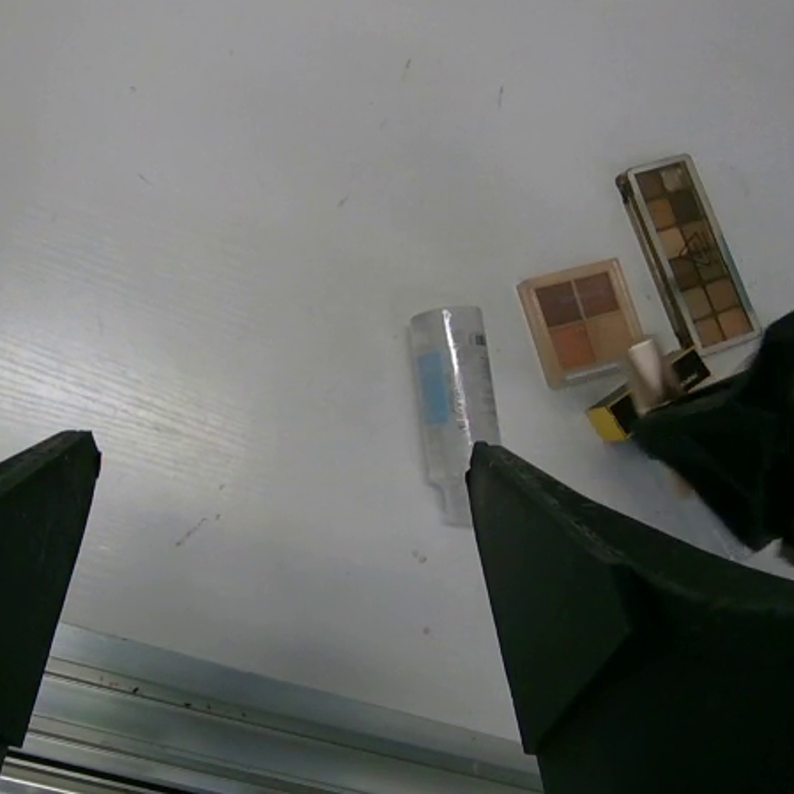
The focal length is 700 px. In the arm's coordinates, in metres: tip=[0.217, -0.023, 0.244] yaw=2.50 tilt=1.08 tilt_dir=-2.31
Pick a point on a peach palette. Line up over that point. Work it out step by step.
Peach palette: pixel (591, 319)
Spot straight below the gripper: (219, 485)
Error right in the picture ~ 0.223 m
Error up in the picture ~ 0.103 m
Picture right, in the arm's axes = (cos(yaw), sin(yaw)) = (cos(2.50), sin(2.50)) = (-0.801, 0.598)
Picture up, in the arm's axes = (-sin(yaw), cos(yaw)) = (-0.598, -0.801)
Move = error right * picture right + error up * picture up = 0.223 * (-0.801, 0.598) + 0.103 * (-0.598, -0.801) = (-0.240, 0.051) m
Target = tip + move = (0.217, -0.023) + (-0.240, 0.051) = (-0.023, 0.028) m
Distance to move = sqrt((-0.240)**2 + 0.051**2) = 0.245 m
Lined up before the move (within 0.02 m)? 0.245 >= 0.02, so no
